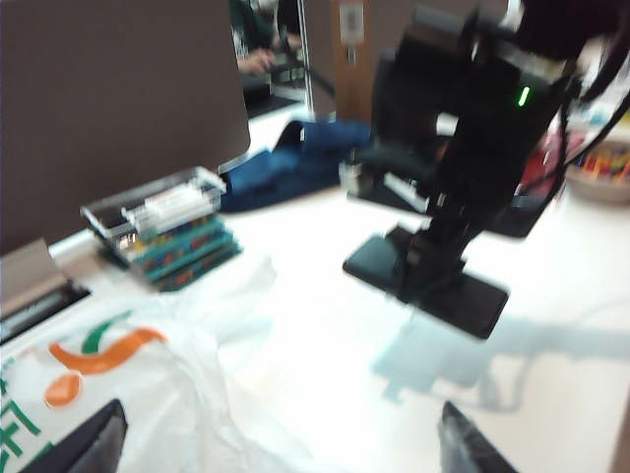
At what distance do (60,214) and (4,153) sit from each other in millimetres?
109

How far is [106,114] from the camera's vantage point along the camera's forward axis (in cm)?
65.0

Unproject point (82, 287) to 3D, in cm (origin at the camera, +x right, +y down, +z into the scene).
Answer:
(-31.8, 6.5, 59.2)

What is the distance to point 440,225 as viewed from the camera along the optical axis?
329 mm

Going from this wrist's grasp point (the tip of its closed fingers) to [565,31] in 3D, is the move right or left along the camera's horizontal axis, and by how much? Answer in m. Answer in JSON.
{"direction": "right", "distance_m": 0.144}

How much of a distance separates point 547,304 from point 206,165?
600mm

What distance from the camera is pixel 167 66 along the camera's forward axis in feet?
2.308

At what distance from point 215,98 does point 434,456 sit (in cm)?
66.6

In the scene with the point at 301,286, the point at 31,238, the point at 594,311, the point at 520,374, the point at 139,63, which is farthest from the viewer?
the point at 139,63

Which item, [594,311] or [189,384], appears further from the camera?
[594,311]

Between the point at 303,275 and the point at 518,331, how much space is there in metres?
0.255

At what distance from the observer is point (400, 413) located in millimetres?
386

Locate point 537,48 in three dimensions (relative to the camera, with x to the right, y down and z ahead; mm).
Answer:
(126, -111, 263)

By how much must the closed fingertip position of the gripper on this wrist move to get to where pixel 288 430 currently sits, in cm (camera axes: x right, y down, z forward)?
(-2.0, 12.6, 28.8)

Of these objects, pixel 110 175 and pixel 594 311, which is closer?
pixel 594 311

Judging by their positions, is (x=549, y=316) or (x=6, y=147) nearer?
(x=549, y=316)

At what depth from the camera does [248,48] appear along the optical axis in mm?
2117

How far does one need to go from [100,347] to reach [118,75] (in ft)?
1.784

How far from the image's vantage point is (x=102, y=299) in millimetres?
567

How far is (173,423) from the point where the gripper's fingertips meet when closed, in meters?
0.134

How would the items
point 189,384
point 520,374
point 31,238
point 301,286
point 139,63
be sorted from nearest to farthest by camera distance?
1. point 189,384
2. point 520,374
3. point 301,286
4. point 31,238
5. point 139,63

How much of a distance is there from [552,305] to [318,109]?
2.293 ft

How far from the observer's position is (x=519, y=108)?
0.925ft

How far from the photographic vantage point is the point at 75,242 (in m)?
0.693

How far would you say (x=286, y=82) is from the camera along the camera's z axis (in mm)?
1453

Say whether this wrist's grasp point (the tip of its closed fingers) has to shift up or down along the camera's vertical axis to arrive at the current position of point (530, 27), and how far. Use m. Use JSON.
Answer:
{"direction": "up", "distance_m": 0.160}

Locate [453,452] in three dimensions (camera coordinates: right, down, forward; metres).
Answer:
(0.025, 0.042, 0.088)
